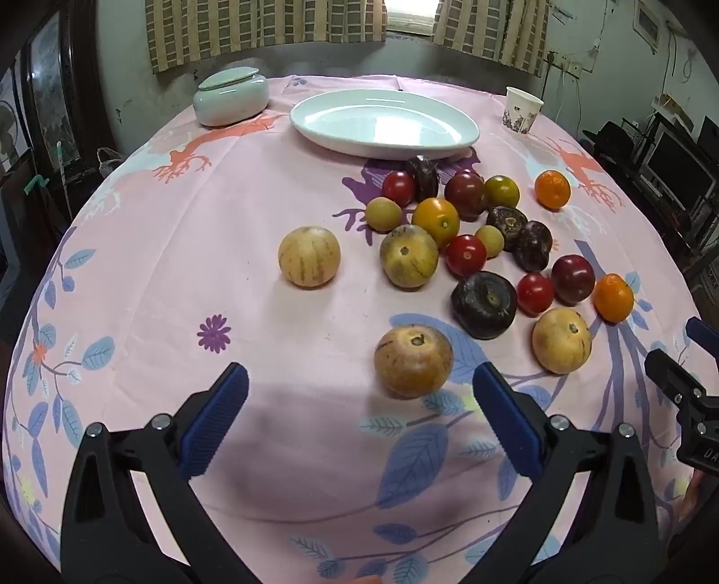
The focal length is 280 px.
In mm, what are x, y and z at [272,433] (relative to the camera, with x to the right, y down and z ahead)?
(-47, 79, 127)

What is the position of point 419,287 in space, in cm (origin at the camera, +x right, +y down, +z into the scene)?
(4.2, 0.2, 18.9)

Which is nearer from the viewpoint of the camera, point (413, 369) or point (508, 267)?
point (413, 369)

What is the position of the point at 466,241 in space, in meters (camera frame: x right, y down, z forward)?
(0.074, -0.030, 0.180)

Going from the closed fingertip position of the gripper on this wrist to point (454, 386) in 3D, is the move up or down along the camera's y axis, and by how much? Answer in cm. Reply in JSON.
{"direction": "down", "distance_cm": 2.5}

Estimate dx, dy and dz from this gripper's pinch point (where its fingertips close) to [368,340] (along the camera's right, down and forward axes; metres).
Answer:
(0.006, -0.001, 0.034)

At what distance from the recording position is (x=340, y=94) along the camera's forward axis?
376mm

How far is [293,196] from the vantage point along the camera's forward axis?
242 millimetres

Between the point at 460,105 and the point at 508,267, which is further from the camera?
the point at 460,105

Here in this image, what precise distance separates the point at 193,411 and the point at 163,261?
6.94 inches

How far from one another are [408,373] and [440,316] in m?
0.062

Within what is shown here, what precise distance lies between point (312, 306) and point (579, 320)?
0.598 ft

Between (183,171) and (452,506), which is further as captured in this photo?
(183,171)

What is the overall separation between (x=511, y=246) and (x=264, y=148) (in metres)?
0.297

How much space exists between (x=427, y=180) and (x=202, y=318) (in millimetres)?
206

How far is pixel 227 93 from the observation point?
0.319 m

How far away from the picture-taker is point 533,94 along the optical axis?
810 millimetres

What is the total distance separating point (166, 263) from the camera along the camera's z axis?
0.621 feet

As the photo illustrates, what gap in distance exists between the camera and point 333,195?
0.243 metres

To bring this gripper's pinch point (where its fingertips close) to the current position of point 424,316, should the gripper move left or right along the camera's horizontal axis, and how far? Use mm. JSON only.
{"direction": "right", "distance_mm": 43}

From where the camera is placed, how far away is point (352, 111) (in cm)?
37.0

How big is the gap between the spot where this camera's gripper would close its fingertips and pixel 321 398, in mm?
36

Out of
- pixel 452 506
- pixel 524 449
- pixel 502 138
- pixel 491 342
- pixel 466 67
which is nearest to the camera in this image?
pixel 524 449

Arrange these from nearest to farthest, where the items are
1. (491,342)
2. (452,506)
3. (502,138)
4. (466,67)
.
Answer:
(452,506), (491,342), (502,138), (466,67)

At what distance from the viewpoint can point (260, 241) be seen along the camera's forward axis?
20.8 cm

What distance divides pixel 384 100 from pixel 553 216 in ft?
1.058

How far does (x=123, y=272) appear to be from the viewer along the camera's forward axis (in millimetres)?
181
